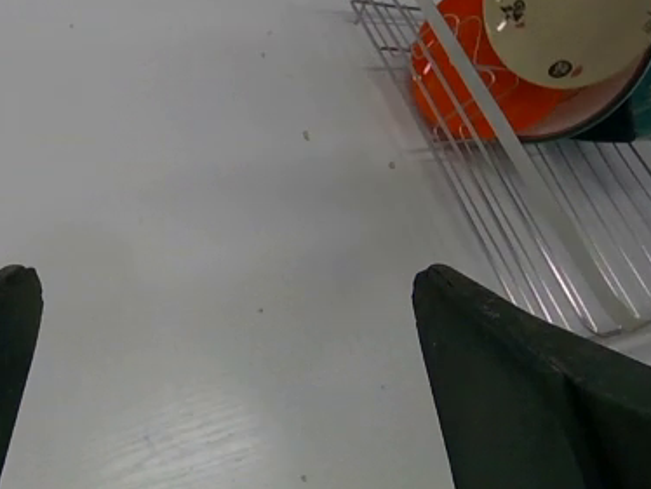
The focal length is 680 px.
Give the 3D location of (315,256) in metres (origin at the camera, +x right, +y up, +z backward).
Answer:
(-0.008, -0.008, -0.498)

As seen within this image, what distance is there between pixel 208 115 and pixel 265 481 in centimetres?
27.1

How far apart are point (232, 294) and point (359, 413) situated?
112 mm

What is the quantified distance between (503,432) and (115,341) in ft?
1.072

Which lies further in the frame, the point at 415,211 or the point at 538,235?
the point at 538,235

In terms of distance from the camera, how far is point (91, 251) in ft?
1.364

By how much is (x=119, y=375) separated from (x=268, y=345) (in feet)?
0.328

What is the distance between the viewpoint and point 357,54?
0.648 meters

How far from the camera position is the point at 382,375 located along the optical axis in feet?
1.557

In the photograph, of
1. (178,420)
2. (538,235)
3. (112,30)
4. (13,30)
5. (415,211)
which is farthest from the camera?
(538,235)

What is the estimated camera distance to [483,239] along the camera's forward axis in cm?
59.4

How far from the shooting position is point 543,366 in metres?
0.092

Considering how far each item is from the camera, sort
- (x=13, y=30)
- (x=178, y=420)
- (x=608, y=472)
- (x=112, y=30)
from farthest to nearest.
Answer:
(x=112, y=30)
(x=13, y=30)
(x=178, y=420)
(x=608, y=472)

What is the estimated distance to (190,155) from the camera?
49.0 centimetres

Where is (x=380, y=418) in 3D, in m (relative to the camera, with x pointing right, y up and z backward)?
(0.034, -0.112, -0.457)

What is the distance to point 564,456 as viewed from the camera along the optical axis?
86mm

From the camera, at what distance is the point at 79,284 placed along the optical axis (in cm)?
40.1

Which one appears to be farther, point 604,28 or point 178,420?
point 604,28

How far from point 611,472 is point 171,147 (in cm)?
44.5

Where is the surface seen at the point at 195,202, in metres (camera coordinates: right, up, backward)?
(-0.092, 0.029, -0.472)

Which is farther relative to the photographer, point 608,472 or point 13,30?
point 13,30

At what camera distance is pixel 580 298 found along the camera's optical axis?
2.001ft

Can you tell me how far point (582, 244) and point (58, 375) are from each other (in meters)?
0.346
